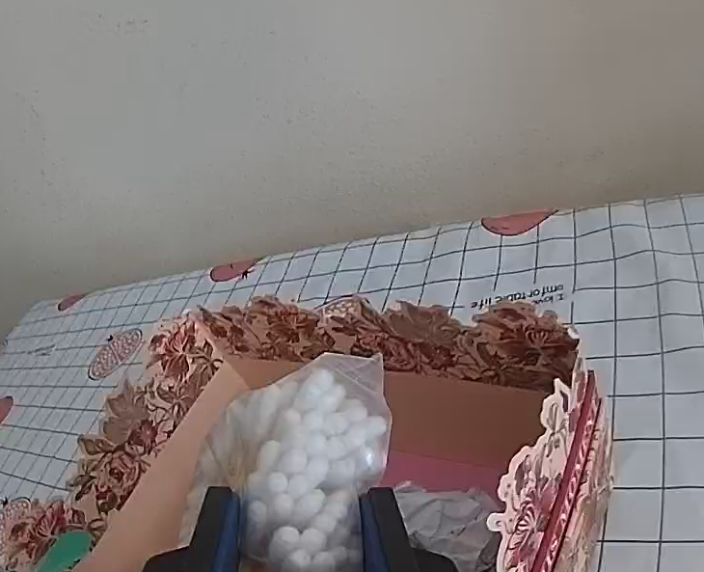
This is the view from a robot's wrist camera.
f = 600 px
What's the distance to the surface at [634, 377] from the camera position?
approximately 31.2 centimeters
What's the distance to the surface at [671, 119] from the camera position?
approximately 42.5 centimeters
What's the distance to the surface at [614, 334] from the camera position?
approximately 34.2 centimeters
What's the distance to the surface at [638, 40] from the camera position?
approximately 39.3 centimeters
